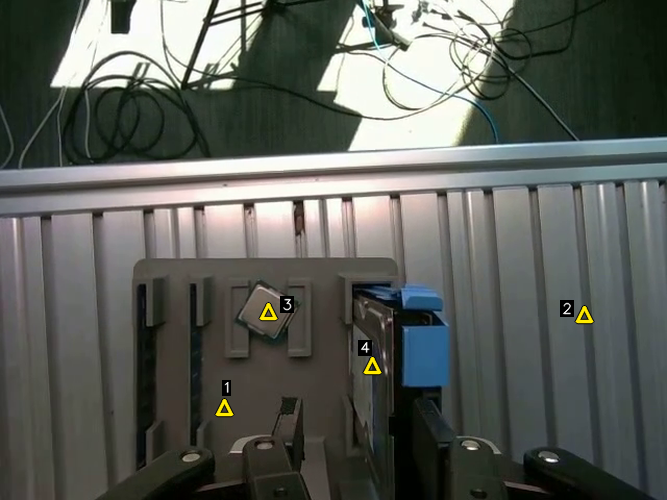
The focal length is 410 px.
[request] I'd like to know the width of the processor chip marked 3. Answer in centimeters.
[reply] 3.8 centimeters
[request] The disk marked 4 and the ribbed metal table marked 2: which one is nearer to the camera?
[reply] the disk
